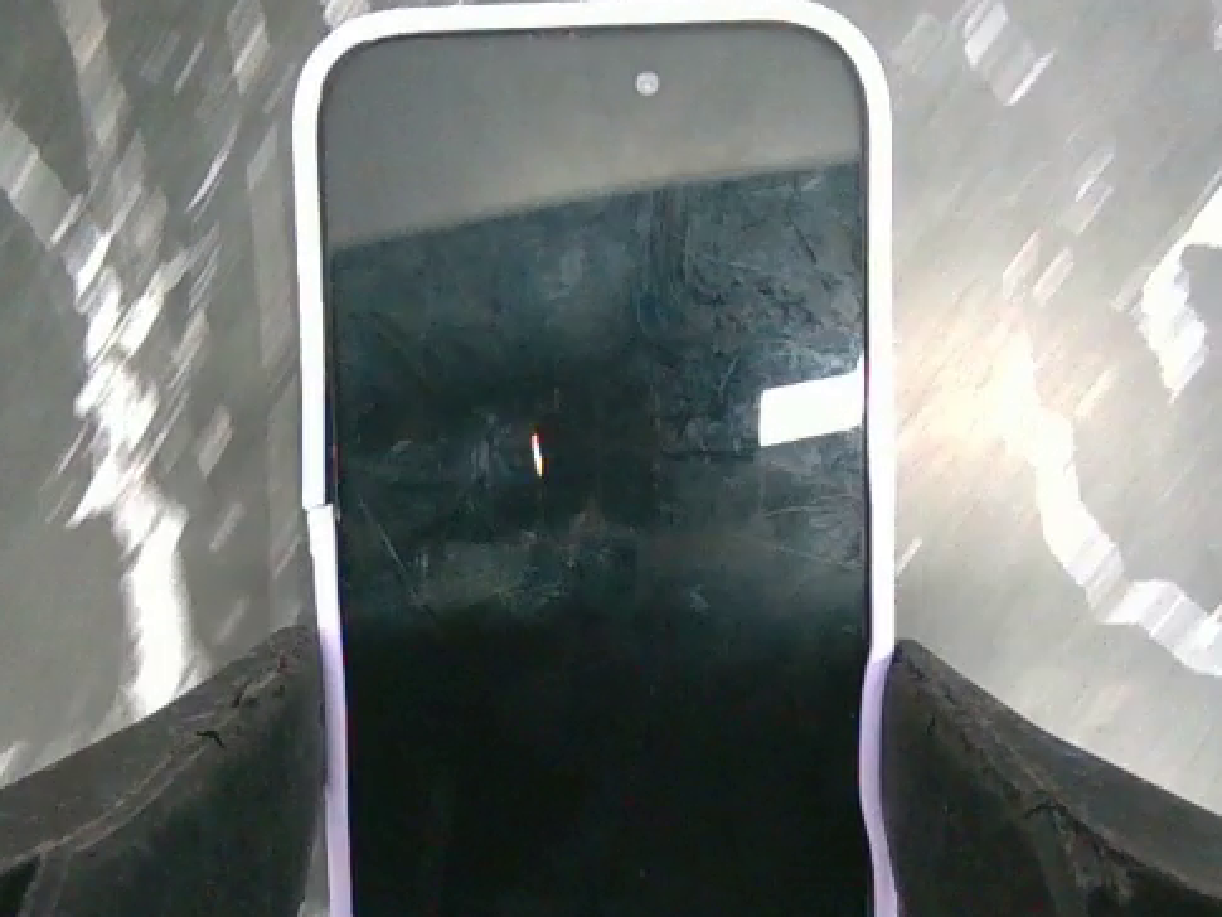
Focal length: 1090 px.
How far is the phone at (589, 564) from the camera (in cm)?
14.9
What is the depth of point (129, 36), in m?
0.15
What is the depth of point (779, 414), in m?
0.15
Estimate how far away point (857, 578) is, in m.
0.15
